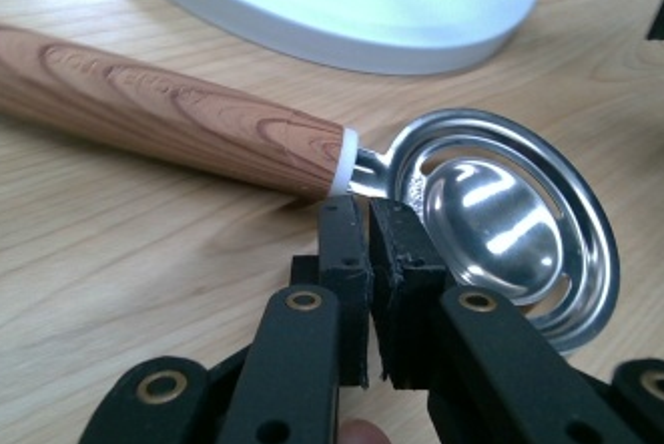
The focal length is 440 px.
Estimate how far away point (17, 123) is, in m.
0.102
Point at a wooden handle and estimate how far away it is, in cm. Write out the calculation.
Pixel: (111, 99)
Endpoints: (99, 141), (123, 58)
Apparent size = sqrt((123 - 99)^2 + (141 - 58)^2) = 86 px
True size: about 1.9 cm
Distance from the camera = focal length * true size / apparent size = 440 * 1.9 / 86 = 9.7 cm
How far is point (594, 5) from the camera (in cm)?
22.5
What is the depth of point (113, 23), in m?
0.124
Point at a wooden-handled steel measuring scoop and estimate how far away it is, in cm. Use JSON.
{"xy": [504, 201], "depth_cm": 10.7}
